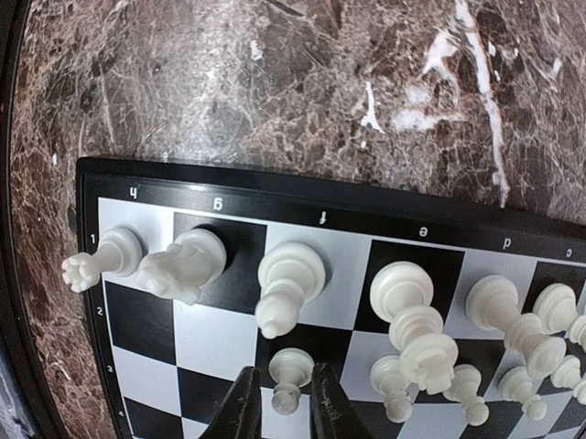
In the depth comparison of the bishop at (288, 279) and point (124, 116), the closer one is the bishop at (288, 279).
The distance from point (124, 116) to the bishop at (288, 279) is 4 in.
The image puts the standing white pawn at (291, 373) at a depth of 4 in.
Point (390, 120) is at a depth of 4 in.
